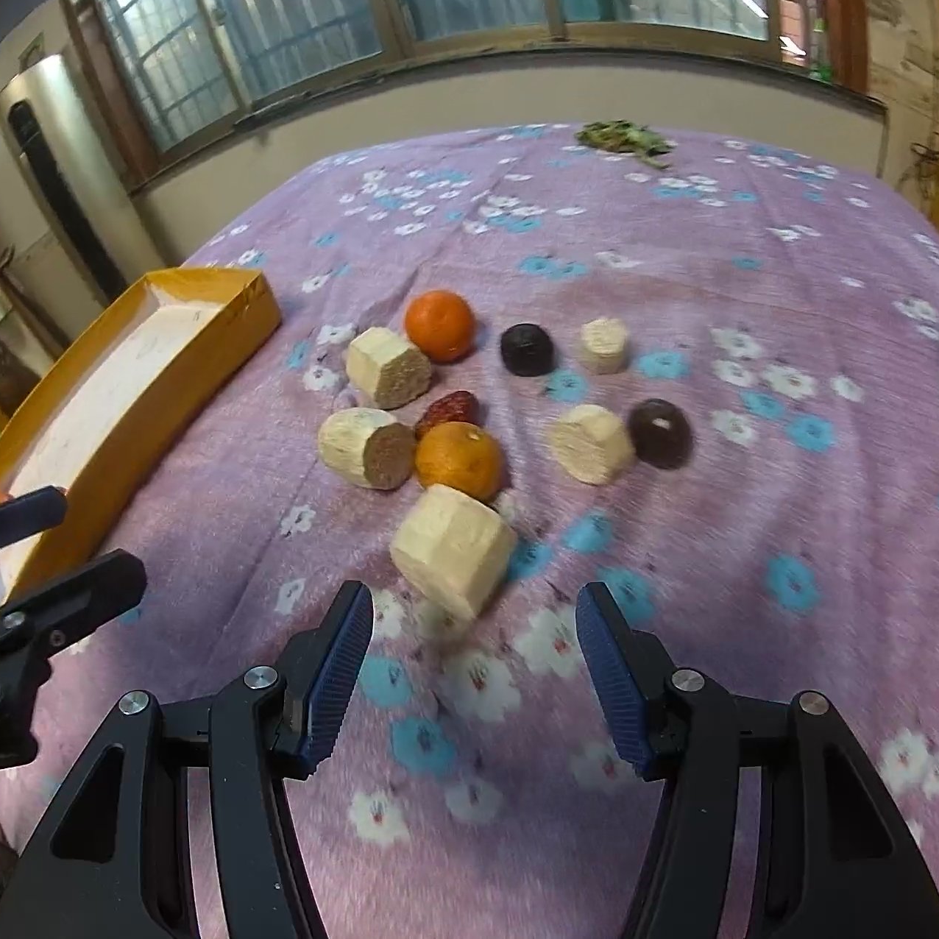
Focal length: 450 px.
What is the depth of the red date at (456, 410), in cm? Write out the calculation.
True size ≈ 2.6 cm
Opposite edges: (417, 421), (479, 404)
Apparent size = sqrt((479 - 417)^2 + (421 - 404)^2) = 64 px
Depth = focal length * true size / apparent size = 450 * 2.6 / 64 = 18.3 cm
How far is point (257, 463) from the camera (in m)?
0.208
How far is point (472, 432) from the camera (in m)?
0.159
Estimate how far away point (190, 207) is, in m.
1.368
